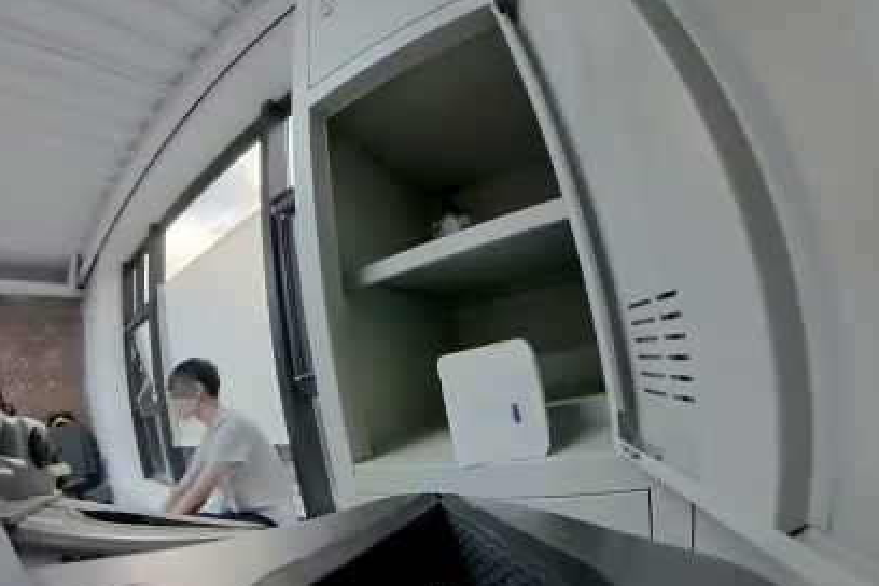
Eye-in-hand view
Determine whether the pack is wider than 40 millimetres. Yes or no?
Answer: Yes
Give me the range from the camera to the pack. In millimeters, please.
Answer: 241
